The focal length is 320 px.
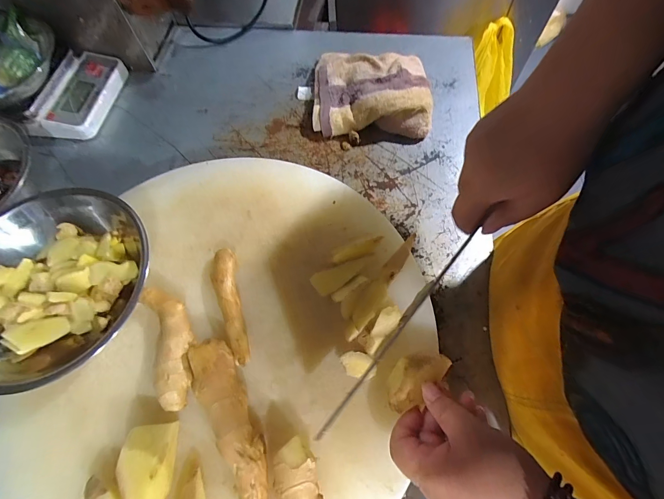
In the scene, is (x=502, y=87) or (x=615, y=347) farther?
(x=502, y=87)

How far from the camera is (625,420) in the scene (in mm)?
141

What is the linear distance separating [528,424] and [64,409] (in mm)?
420

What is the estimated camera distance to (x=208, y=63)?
21.13 inches

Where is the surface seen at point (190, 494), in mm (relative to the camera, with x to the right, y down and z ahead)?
(-111, 191, 253)

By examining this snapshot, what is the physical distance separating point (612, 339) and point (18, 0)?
754mm

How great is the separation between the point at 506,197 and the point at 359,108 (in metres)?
0.29

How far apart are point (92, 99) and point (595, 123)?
61.2cm

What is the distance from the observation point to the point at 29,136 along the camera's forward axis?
48.6cm

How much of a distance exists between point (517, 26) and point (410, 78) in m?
0.96

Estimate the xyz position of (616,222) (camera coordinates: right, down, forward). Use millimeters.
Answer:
(151, -14, 171)

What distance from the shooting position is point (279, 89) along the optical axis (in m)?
0.53

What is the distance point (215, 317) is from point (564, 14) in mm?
2175

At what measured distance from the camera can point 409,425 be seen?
0.26 meters

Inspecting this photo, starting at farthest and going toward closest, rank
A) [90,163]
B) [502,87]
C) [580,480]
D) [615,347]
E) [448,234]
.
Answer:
[502,87]
[90,163]
[448,234]
[580,480]
[615,347]

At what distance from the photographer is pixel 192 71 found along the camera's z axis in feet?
1.75

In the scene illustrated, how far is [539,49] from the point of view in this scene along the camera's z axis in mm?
1593

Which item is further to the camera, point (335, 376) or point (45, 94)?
point (45, 94)

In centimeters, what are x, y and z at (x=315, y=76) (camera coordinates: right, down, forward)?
(-2.6, -27.0, 50.7)

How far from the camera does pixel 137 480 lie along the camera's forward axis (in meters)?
0.24

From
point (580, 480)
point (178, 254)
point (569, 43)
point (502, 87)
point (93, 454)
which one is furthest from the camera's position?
point (502, 87)

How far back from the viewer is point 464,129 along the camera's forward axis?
0.48m

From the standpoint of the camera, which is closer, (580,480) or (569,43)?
(569,43)
